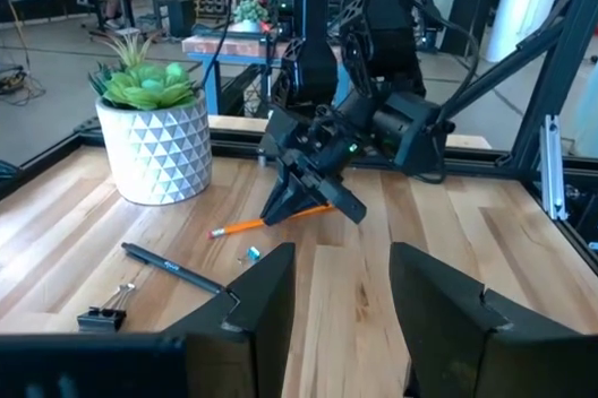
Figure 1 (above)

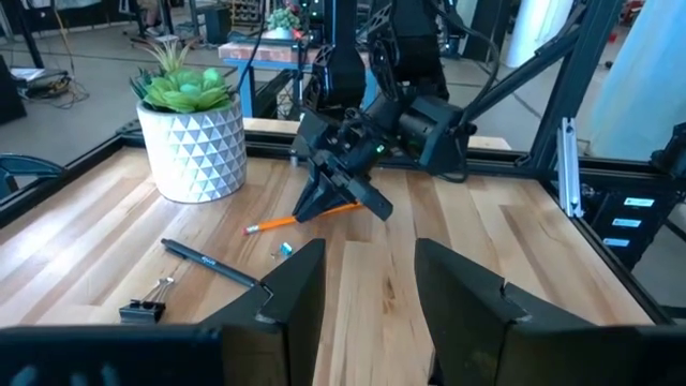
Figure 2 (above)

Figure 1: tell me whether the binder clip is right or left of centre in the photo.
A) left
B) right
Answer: A
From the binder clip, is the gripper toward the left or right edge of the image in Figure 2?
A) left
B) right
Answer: B
